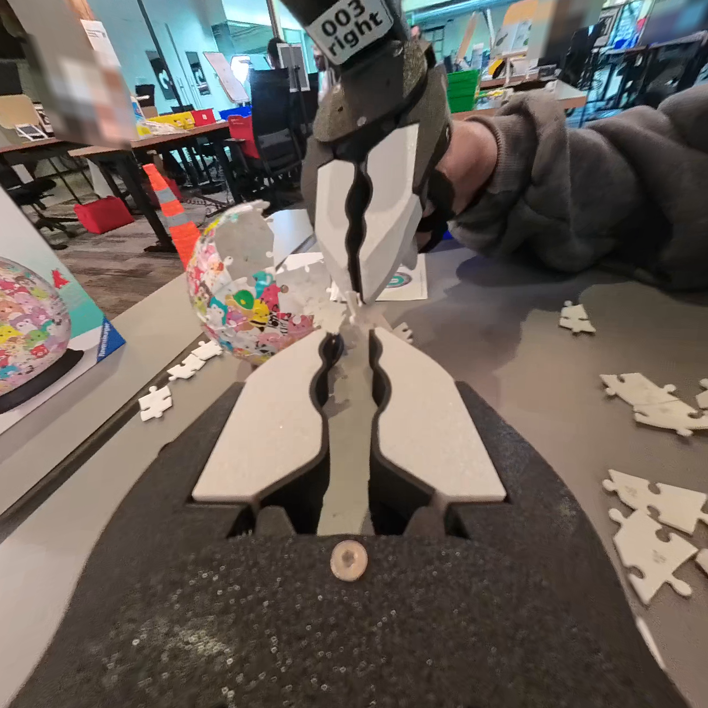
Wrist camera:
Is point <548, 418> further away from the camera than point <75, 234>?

no

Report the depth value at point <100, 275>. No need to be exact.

2.4 m

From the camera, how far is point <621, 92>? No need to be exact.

3.7 m

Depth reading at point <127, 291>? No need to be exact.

2.1 m

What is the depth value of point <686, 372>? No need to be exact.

0.2 m

